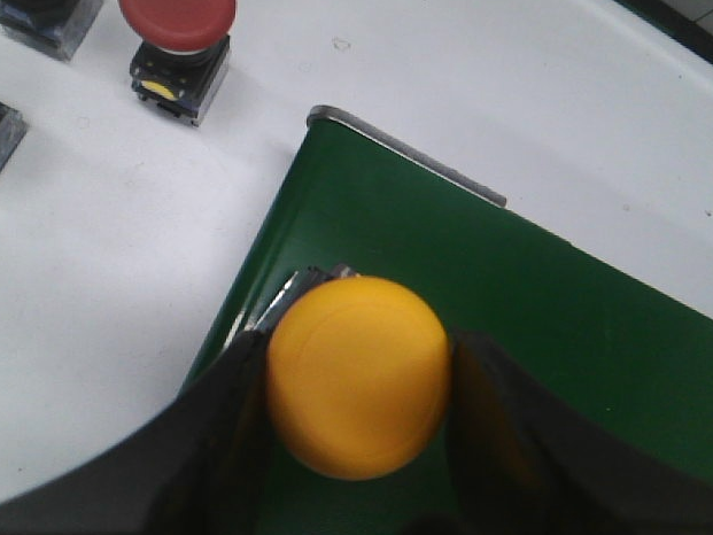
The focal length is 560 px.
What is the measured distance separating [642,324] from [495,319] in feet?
0.210

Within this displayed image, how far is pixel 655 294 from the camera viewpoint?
0.229 metres

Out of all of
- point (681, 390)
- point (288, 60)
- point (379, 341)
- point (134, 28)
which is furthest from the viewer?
point (288, 60)

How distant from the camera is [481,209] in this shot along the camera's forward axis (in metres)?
0.212

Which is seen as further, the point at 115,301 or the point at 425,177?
the point at 115,301

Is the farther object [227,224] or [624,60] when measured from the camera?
[624,60]

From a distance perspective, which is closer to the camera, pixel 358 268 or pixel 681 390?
pixel 358 268

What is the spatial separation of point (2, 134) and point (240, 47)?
0.357 ft

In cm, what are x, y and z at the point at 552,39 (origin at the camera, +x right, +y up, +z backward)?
(11.1, 12.9, -31.5)

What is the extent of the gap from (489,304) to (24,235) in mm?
190

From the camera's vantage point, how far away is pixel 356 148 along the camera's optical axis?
20.2cm

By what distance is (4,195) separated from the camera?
23.3 cm

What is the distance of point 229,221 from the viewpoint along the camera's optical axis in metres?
0.257

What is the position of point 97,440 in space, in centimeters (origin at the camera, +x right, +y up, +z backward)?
(-10.5, -7.0, -23.4)

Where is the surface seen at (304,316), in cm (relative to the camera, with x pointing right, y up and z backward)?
(-1.1, -1.0, -11.6)

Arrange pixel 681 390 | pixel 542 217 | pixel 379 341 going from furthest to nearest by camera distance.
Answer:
pixel 542 217 → pixel 681 390 → pixel 379 341

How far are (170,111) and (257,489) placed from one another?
0.612 ft

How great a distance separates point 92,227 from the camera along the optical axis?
9.49 inches

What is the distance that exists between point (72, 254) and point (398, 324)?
0.177m

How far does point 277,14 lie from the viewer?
27.3 centimetres

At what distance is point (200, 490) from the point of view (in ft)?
0.245

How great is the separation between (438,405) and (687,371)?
163 mm

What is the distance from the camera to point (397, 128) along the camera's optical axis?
0.929 ft
